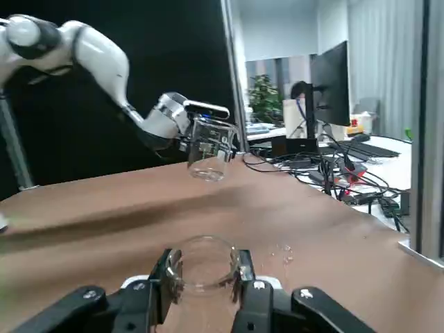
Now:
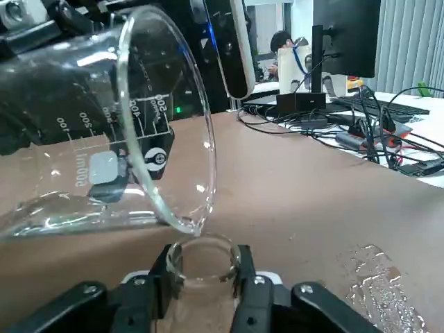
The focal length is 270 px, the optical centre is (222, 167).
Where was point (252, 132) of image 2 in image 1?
[248, 170]
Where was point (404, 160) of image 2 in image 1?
[350, 193]
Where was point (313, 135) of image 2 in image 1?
[295, 173]
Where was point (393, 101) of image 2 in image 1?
[379, 145]
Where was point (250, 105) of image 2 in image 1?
[255, 148]
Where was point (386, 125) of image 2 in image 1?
[347, 166]
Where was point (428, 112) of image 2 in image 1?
[398, 154]
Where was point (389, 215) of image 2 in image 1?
[311, 229]
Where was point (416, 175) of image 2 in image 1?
[353, 204]
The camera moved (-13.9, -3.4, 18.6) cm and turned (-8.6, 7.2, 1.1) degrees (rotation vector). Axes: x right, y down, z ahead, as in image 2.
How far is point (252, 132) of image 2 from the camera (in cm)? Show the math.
In image 1: (248, 170)
Lens distortion: small
With the camera's turn undone = (248, 170) rotated by (8.6, -7.2, -1.1) degrees = (214, 129)
Shift in x = 214 - 252 = -38 px
Pixels from centre = 214 - 222 = -8 px
Depth = (focal length * move right - pixels from centre * move ahead) / shift = (270 * (-13.9) - (-8) * 18.6) / (-38) = (-3753 - (-148.8)) / (-38) = -3604.2 / (-38) = 94.8 cm
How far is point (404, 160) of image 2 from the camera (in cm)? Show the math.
In image 1: (350, 193)
Lens distortion: small
With the camera's turn undone = (350, 193) rotated by (8.6, -7.2, -1.1) degrees = (310, 150)
Shift in x = 310 - 404 = -94 px
Pixels from centre = 310 - 222 = 88 px
Depth = (focal length * move right - pixels from centre * move ahead) / shift = (270 * (-13.9) - 88 * 18.6) / (-94) = (-3753 - 1636.8) / (-94) = -5389.8 / (-94) = 57.3 cm
